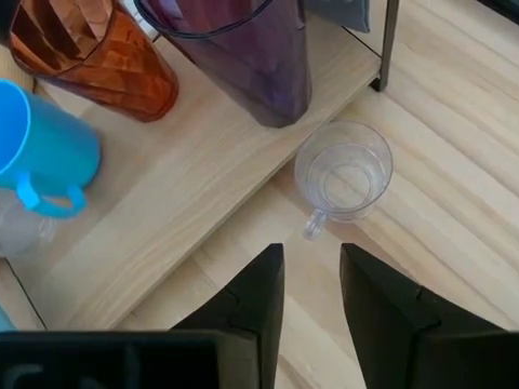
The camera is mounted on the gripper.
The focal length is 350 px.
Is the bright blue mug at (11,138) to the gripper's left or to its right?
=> That's left.
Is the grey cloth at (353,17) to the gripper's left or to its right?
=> That's right.
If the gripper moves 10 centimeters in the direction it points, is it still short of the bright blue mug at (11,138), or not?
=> yep
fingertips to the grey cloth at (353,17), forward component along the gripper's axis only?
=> 9.1 inches or so.
